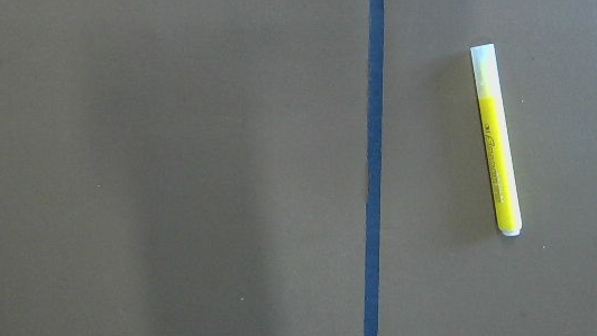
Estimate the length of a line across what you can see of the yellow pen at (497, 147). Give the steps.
True span ≈ 13.4 cm
Edge pixels: (481, 45), (511, 236)
Span in the image = √((511 - 481)² + (236 - 45)²) = 193 px
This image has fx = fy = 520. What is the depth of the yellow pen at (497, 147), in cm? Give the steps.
Depth = focal length × true span / span in the image = 520 × 13.4 / 193 = 36.1 cm
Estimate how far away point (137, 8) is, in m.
0.36
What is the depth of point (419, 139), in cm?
36.6
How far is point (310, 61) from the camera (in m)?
0.36
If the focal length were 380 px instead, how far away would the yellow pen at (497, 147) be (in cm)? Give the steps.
Depth = focal length × true span / span in the image = 380 × 13.4 / 193 = 26.4 cm
